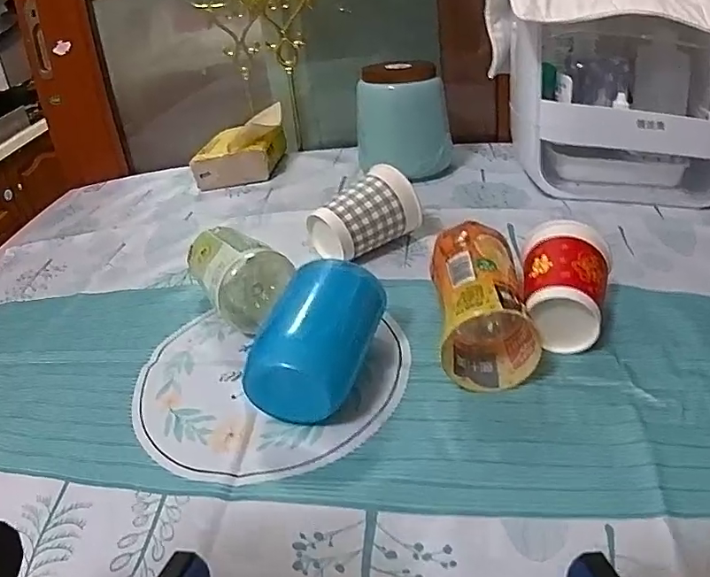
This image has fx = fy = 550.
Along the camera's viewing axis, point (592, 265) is 14.0 inches out.
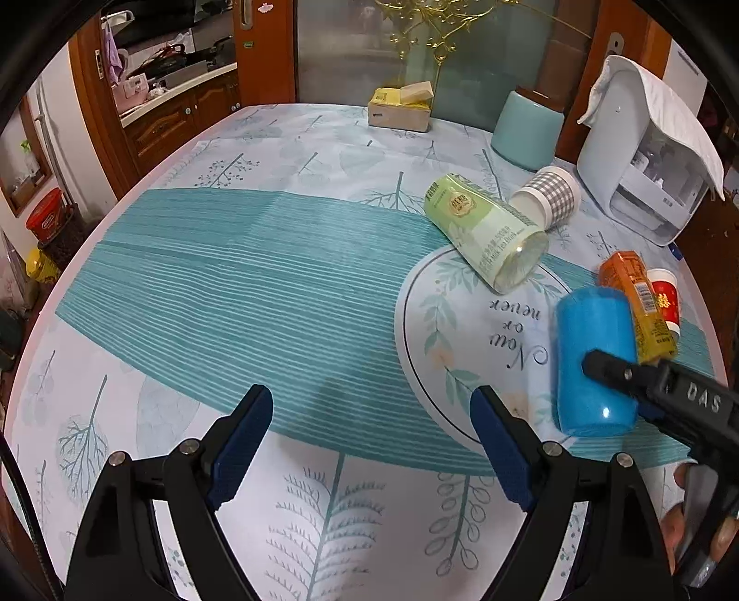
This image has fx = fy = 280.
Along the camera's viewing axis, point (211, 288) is 8.4 inches out.
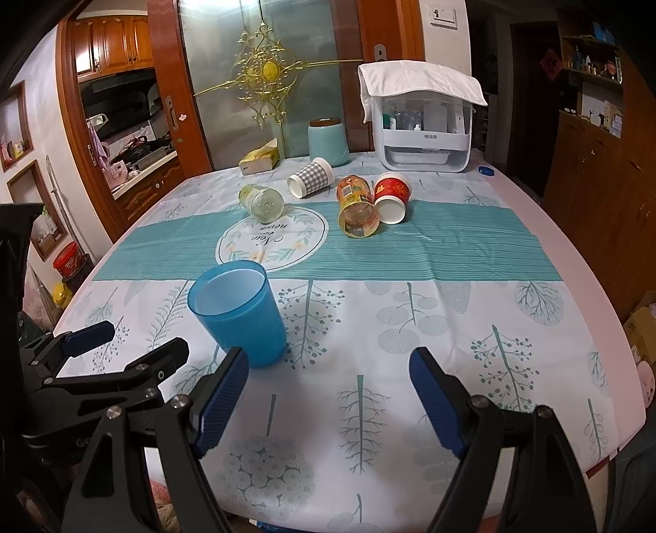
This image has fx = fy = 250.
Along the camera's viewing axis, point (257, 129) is 29.5 inches out.
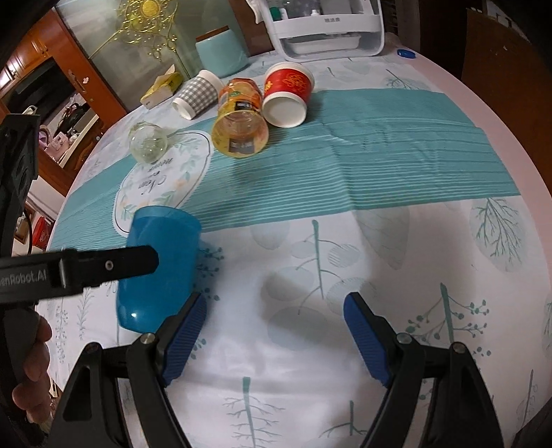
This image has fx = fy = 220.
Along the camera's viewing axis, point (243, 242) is 7.5 inches out.
